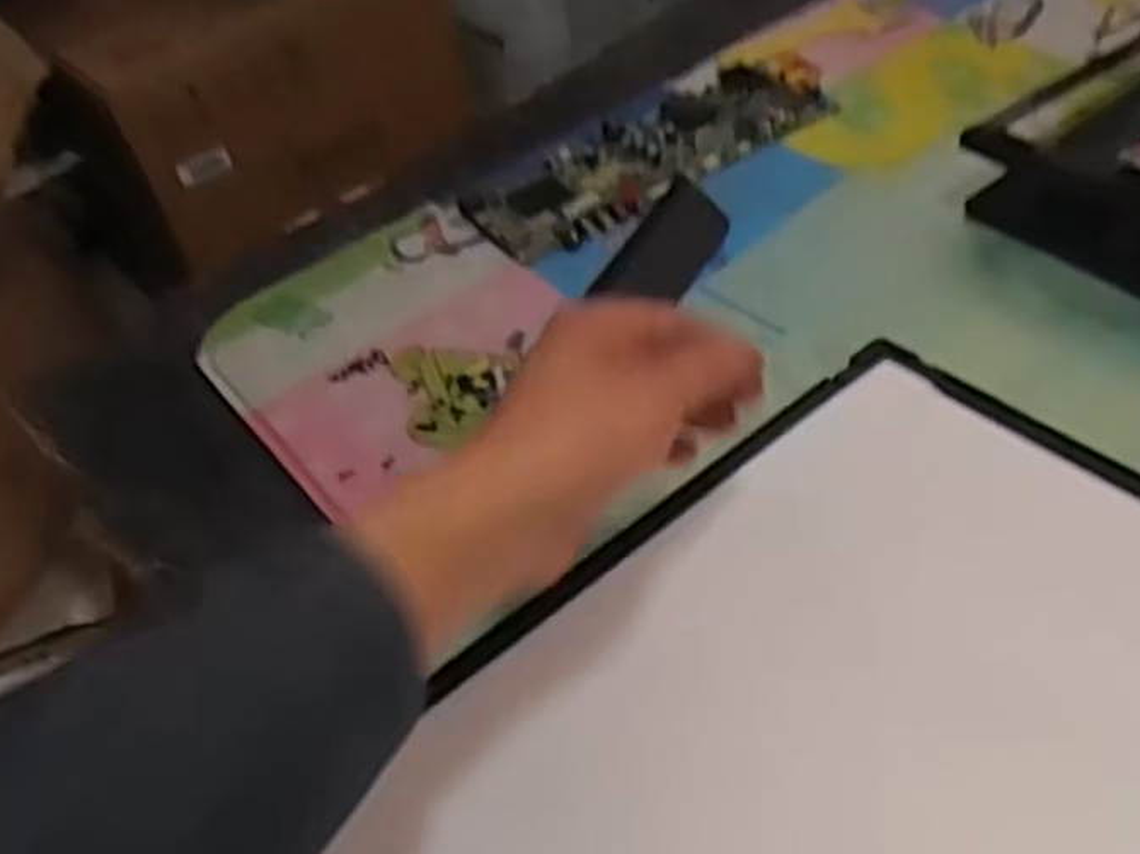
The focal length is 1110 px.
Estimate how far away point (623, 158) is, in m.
0.842
